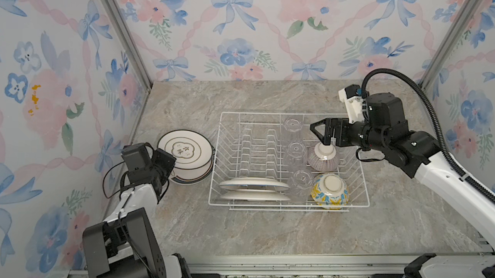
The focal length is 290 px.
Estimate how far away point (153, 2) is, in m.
0.973
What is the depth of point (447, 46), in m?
1.070
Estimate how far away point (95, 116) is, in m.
0.896
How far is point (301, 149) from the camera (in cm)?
90.1
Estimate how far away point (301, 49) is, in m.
1.126
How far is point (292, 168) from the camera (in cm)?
93.7
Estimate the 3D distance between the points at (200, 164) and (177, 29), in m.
0.506
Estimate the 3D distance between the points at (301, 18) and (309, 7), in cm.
4.8
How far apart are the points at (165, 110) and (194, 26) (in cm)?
34.8
